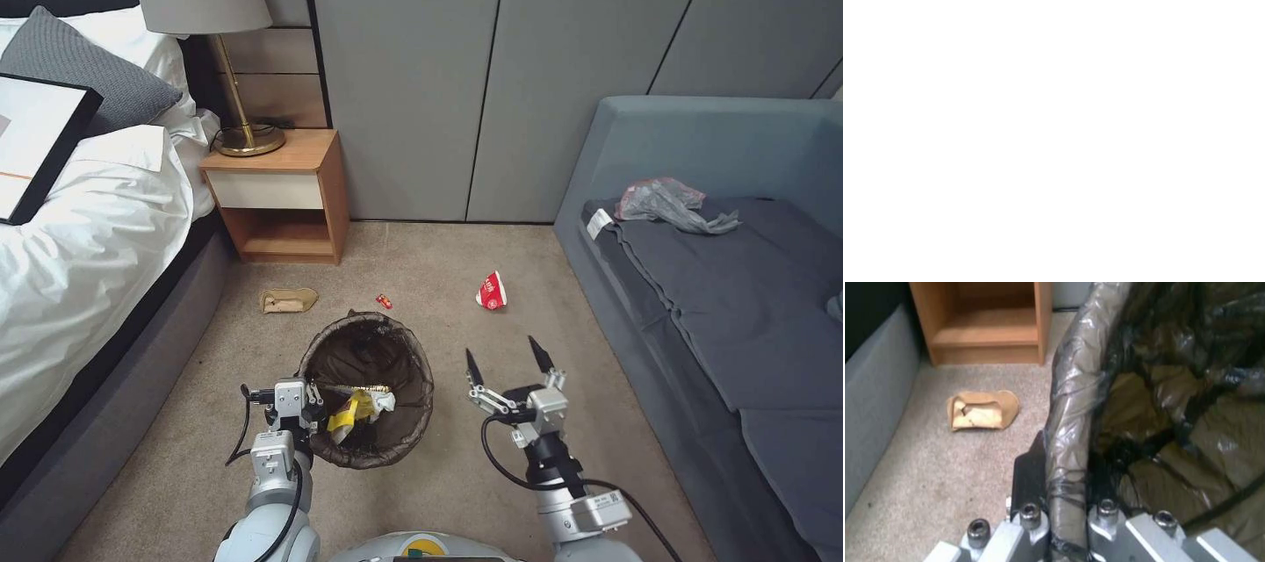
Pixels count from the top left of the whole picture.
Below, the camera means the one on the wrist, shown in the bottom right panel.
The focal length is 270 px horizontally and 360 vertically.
### Find the distance between the tan packet at column 982, row 410 and the camera.
73.7 cm.

### What's the span of the tan packet at column 982, row 410 along its longest direction?
20.2 cm.

### Straight-line distance, the tan packet at column 982, row 410 to the nightstand at column 988, row 334?
30.2 cm.

